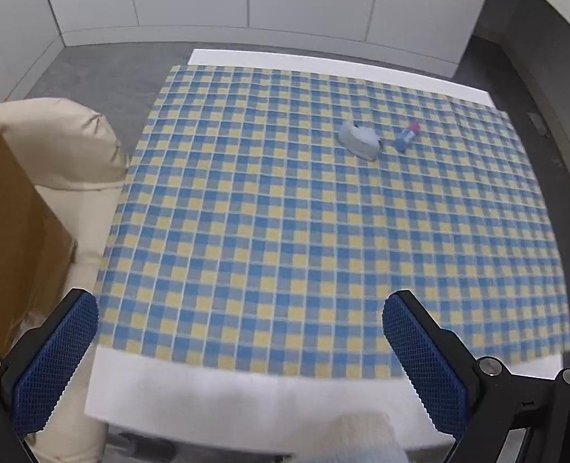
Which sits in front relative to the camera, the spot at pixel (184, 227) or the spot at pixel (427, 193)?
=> The spot at pixel (184, 227).
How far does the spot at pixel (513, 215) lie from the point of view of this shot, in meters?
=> 0.398 m.
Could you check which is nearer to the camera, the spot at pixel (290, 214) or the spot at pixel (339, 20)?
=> The spot at pixel (290, 214).
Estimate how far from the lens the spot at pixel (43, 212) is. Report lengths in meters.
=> 0.283 m.
